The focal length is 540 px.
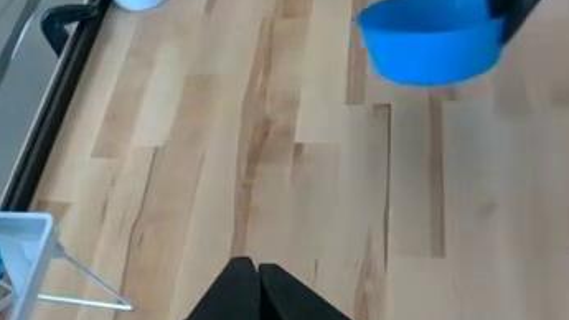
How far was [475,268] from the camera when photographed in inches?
16.61

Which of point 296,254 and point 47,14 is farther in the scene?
point 47,14

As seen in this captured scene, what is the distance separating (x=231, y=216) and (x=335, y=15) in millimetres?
262

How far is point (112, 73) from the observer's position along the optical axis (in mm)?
620

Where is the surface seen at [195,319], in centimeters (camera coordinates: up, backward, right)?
(-2.4, -7.7, -1.3)

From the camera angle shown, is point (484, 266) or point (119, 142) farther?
point (119, 142)

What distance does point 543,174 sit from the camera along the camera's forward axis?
1.501 feet

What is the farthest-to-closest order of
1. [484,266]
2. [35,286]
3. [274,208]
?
[274,208], [484,266], [35,286]

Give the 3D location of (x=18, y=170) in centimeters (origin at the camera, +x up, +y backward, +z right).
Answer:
(-1.1, -53.9, -28.4)

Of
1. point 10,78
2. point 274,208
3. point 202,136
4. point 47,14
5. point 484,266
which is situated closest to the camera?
point 484,266

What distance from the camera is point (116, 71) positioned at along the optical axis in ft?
2.037

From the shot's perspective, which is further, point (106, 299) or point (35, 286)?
point (106, 299)

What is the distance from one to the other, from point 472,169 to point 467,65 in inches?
3.89

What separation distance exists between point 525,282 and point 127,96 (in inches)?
16.92

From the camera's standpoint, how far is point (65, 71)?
24.38 inches

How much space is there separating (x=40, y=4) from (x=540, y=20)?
2.267 metres

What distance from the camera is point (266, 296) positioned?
88 millimetres

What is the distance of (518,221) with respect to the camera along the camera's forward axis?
0.438 meters

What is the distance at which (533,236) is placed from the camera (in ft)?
1.409

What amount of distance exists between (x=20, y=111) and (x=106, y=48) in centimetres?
148.8

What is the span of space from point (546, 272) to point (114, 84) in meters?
0.468

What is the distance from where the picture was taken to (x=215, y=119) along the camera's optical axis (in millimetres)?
552

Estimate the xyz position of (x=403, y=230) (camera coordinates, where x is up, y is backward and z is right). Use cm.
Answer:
(-5.8, -44.9, 9.5)
